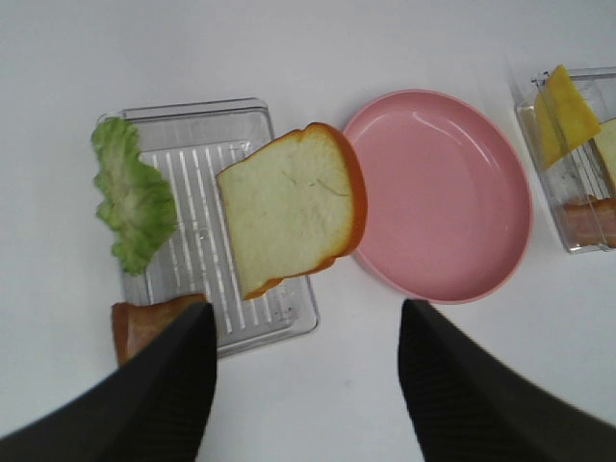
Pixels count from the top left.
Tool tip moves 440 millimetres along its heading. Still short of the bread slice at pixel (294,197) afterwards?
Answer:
no
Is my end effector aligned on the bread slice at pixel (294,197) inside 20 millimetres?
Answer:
no
